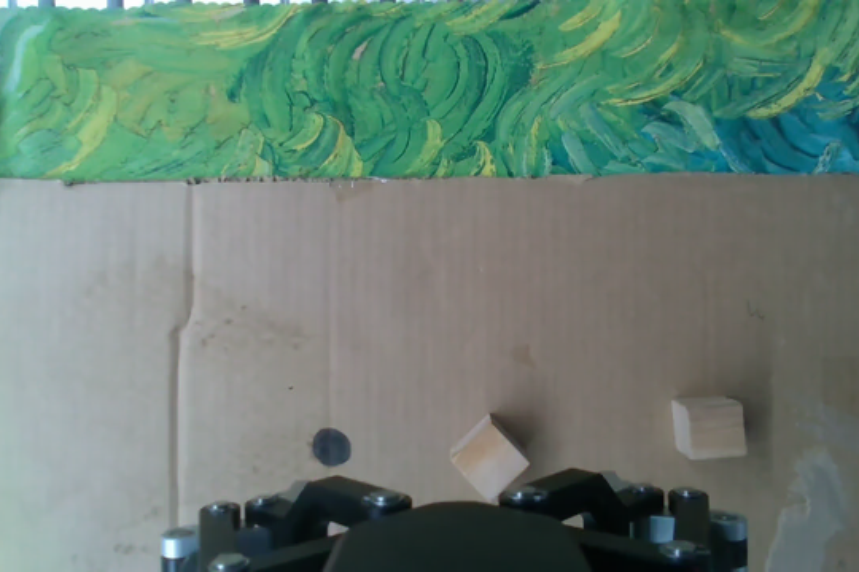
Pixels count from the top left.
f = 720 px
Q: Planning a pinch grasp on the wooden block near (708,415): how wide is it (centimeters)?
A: 3.6 centimeters.
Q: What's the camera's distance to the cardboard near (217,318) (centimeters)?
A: 41.3 centimeters.
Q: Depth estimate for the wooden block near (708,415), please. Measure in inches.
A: 15.3 inches.
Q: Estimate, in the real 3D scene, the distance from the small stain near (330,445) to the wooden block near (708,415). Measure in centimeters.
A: 21.2 centimeters.
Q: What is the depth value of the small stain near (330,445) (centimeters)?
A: 41.3 centimeters.
